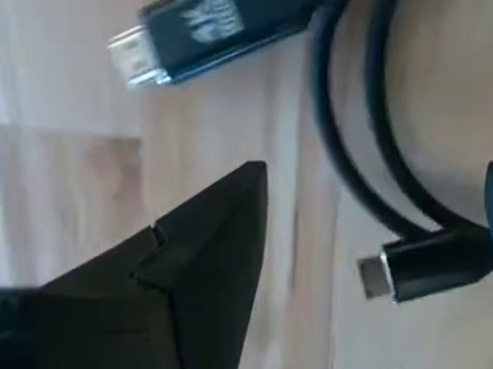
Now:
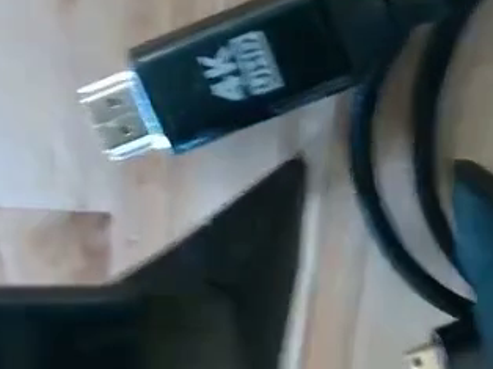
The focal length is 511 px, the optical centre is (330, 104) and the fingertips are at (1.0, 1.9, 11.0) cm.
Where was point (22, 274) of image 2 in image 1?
[80, 182]
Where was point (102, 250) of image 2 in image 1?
[136, 167]
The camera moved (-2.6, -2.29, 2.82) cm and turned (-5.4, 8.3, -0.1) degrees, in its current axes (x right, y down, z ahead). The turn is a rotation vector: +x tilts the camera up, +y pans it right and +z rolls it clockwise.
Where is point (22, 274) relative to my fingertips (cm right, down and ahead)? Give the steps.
In image 1: (80, 182)
Lens distortion: small
With the camera's turn undone = (80, 182) rotated by (5.4, -8.3, 0.1) degrees = (-16, 137)
Parallax in y = 137 - 274 = -137 px
Pixels from centre = 137 - 104 = 33 px
Depth = (focal length * move down - pixels from centre * move ahead) / parallax = (511 * (-2.29) - 33 * 2.82) / (-137) = (-1170.19 - 93.06) / (-137) = -1263.25 / (-137) = 9.2 cm
Right of the camera = (x - centre x) * depth / focal length = (22 - 330) * 9.2 / 511 = -5.5 cm
Down from the camera = (y - centre y) * depth / focal length = (274 - 104) * 9.2 / 511 = 3.1 cm
Offset = (right, down, depth) - fingertips = (-5.5, 3.1, 9.2) - (1.0, 1.9, 11.0) = (-6.5, 1.2, -1.8) cm
Between the fingers? no
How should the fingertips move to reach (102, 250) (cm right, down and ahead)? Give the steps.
In image 1: (136, 167)
Lens distortion: small
With the camera's turn undone = (136, 167) rotated by (5.4, -8.3, 0.1) degrees = (47, 121)
Parallax in y = 121 - 250 = -129 px
Pixels from centre = 121 - 104 = 17 px
Depth = (focal length * move down - pixels from centre * move ahead) / parallax = (511 * (-2.29) - 17 * 2.82) / (-129) = (-1170.19 - 47.94) / (-129) = -1218.13 / (-129) = 9.4 cm
Right of the camera = (x - centre x) * depth / focal length = (102 - 330) * 9.4 / 511 = -4.2 cm
Down from the camera = (y - centre y) * depth / focal length = (250 - 104) * 9.4 / 511 = 2.7 cm
Offset = (right, down, depth) - fingertips = (-4.2, 2.7, 9.4) - (1.0, 1.9, 11.0) = (-5.2, 0.8, -1.6) cm
Between the fingers? no
